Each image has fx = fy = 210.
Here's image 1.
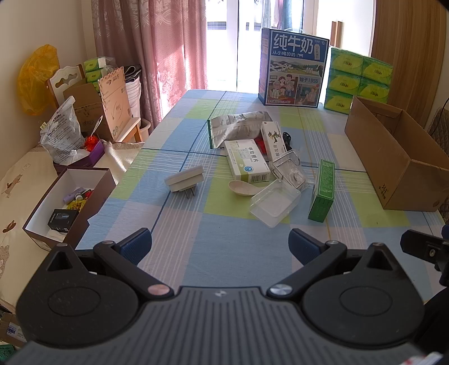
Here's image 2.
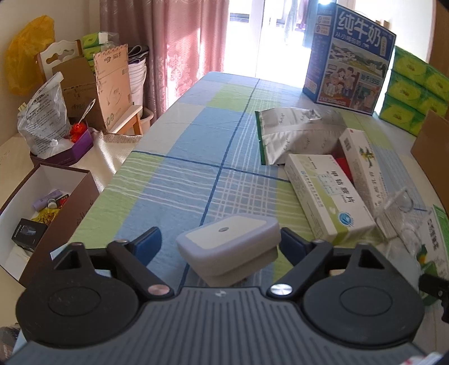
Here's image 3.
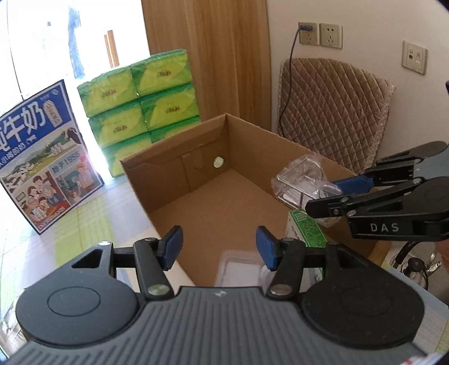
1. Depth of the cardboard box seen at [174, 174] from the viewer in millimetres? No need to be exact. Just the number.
369
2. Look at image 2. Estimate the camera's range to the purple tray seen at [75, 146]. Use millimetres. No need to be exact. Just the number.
645
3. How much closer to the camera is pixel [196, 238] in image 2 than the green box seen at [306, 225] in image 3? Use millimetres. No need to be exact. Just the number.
115
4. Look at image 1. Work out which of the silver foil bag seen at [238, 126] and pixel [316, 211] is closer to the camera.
pixel [316, 211]
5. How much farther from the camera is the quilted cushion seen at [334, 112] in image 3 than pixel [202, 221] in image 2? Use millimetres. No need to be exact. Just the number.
394
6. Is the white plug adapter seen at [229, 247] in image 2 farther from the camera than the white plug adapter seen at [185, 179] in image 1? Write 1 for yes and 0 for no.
0
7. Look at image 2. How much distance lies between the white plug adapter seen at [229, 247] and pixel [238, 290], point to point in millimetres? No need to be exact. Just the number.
53
